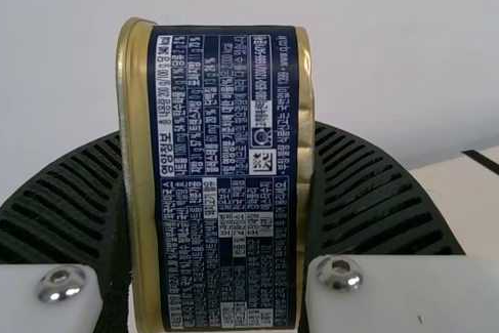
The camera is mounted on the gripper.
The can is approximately 47 mm in width.
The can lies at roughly 96 mm from the camera.
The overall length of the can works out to 80 mm.
